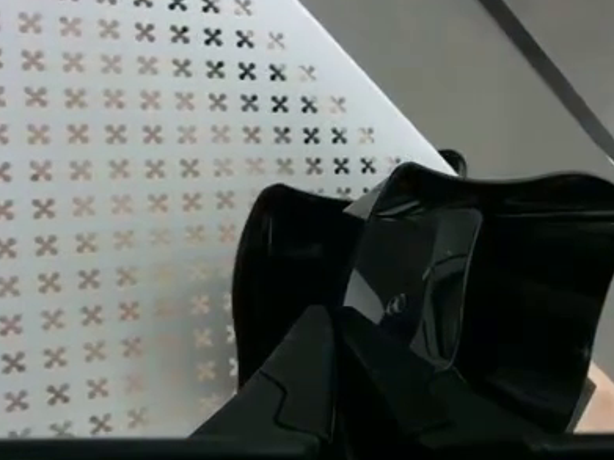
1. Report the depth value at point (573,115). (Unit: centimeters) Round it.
164 cm.
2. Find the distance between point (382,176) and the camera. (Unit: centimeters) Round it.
20 cm.
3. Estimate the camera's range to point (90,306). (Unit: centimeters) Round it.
16 cm.
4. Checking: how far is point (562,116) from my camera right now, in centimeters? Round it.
161 cm.
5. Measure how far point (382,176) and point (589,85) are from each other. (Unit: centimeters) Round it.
177 cm.
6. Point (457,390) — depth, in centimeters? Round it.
7 cm.
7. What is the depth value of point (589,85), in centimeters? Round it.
167 cm.
